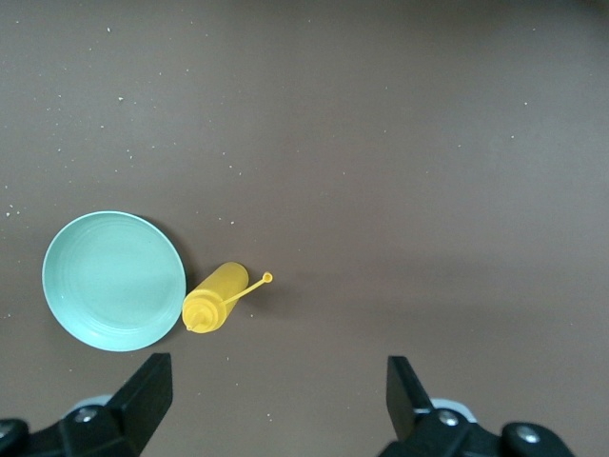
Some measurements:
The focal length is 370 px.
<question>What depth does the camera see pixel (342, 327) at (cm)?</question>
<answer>around 53.1 centimeters</answer>
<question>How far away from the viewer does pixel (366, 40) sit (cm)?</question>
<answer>around 48.2 centimeters</answer>
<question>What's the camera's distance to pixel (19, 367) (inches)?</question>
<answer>around 21.5 inches</answer>
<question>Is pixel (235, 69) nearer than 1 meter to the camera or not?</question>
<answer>yes</answer>
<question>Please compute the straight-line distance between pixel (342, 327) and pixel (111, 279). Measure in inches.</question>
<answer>around 13.3 inches</answer>
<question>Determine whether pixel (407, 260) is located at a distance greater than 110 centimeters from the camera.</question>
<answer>no</answer>
